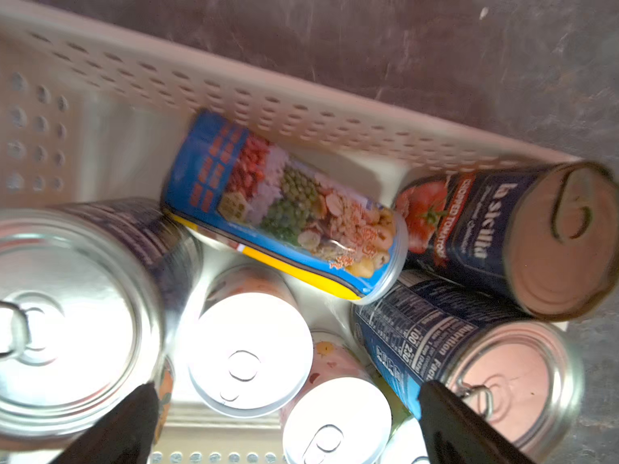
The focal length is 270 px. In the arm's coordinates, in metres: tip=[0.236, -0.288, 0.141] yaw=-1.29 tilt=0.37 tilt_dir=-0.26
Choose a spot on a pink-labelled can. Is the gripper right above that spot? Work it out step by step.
Pink-labelled can: pixel (335, 419)
Where the gripper would land: (266, 315)
Offset right in the image ≈ 0.043 m
Offset up in the image ≈ -0.068 m
Image right, in the arm's axes = (cos(yaw), sin(yaw)) = (cos(-1.29), sin(-1.29)) = (0.277, -0.961)
Image up, in the arm's axes = (-sin(yaw), cos(yaw)) = (0.961, 0.277)
Move = offset right · image right + offset up · image up = 0.043 · (0.277, -0.961) + (-0.068) · (0.961, 0.277) = (-0.053, -0.060) m
Goal = tip + move = (0.236, -0.288) + (-0.053, -0.060) = (0.183, -0.348) m
Distance to move = √((-0.053)² + (-0.060)²) = 0.080 m
Lined up (within 0.02 m)? 0.080 ≥ 0.02, so no
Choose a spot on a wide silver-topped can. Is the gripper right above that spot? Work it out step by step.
Wide silver-topped can: pixel (41, 296)
Where the gripper would land: (266, 315)
Offset right in the image ≈ -0.083 m
Offset up in the image ≈ 0.032 m
Image right, in the arm's axes = (cos(yaw), sin(yaw)) = (cos(-1.29), sin(-1.29)) = (0.277, -0.961)
Image up, in the arm's axes = (-sin(yaw), cos(yaw)) = (0.961, 0.277)
Move = offset right · image right + offset up · image up = -0.083 · (0.277, -0.961) + 0.032 · (0.961, 0.277) = (0.008, 0.089) m
Goal = tip + move = (0.236, -0.288) + (0.008, 0.089) = (0.244, -0.199) m
Distance to move = √(0.008² + 0.089²) = 0.089 m
Lined up (within 0.02 m)? 0.089 ≥ 0.02, so no
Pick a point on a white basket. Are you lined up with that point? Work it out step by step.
White basket: pixel (14, 61)
Where the gripper would land: (266, 315)
Offset right in the image ≈ -0.114 m
Offset up in the image ≈ 0.122 m
Image right, in the arm's axes = (cos(yaw), sin(yaw)) = (cos(-1.29), sin(-1.29)) = (0.277, -0.961)
Image up, in the arm's axes = (-sin(yaw), cos(yaw)) = (0.961, 0.277)
Move = offset right · image right + offset up · image up = -0.114 · (0.277, -0.961) + 0.122 · (0.961, 0.277) = (0.086, 0.143) m
Goal = tip + move = (0.236, -0.288) + (0.086, 0.143) = (0.322, -0.145) m
Distance to move = √(0.086² + 0.143²) = 0.167 m
Lined up (within 0.02 m)? 0.167 ≥ 0.02, so no
